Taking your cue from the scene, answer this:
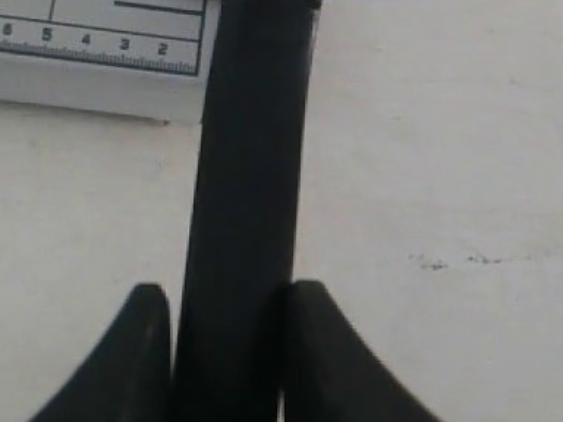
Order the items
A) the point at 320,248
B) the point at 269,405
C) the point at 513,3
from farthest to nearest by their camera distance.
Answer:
the point at 513,3 → the point at 320,248 → the point at 269,405

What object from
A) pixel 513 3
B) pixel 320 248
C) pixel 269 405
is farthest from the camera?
pixel 513 3

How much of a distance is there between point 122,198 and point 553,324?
13.2 centimetres

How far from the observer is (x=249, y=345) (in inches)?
4.05

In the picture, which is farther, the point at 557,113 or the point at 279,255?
the point at 557,113

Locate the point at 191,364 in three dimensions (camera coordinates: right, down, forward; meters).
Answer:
(-0.011, 0.019, 0.094)

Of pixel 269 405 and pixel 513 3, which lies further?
pixel 513 3

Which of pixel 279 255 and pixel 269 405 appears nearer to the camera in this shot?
pixel 269 405

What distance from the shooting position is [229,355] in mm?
103

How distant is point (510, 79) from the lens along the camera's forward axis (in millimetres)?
231

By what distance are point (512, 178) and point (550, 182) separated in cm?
1.2

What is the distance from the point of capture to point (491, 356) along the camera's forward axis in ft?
0.711

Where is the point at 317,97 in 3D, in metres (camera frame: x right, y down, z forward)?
(0.011, -0.035, 0.223)

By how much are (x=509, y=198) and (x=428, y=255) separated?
0.101 feet

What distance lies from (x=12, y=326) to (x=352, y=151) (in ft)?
0.377

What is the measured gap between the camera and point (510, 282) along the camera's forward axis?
221mm

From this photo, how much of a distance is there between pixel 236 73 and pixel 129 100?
0.366 ft

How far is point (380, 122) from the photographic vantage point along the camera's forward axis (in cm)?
22.3

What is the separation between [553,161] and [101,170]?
139 millimetres

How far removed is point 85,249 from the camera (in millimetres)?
223

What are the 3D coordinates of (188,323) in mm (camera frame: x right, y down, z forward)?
(-13, 16, 104)

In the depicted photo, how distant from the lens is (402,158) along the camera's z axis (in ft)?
0.728

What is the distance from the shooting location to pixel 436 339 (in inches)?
8.48
